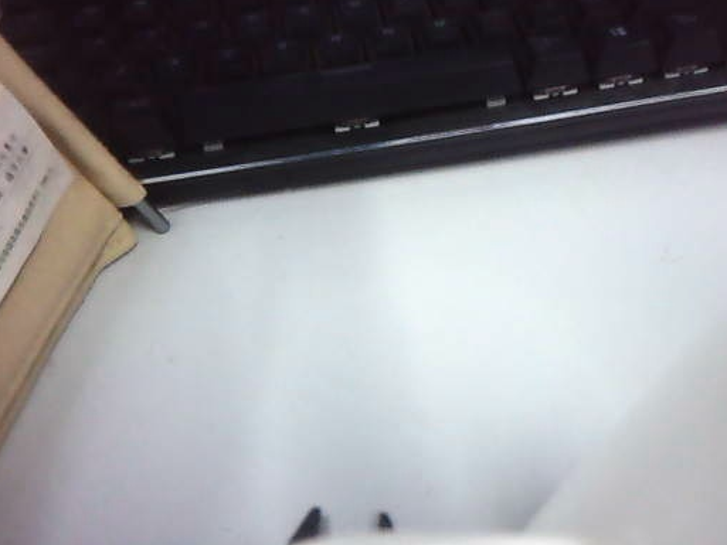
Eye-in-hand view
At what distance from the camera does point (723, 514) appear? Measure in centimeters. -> roughly 15.0 cm
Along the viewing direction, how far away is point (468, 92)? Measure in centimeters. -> roughly 22.4 cm
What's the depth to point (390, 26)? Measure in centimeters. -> roughly 23.6 cm
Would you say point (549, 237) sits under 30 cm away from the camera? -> yes
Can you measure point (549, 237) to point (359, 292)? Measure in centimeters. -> roughly 6.7 cm
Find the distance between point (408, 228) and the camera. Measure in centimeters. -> roughly 22.3 cm
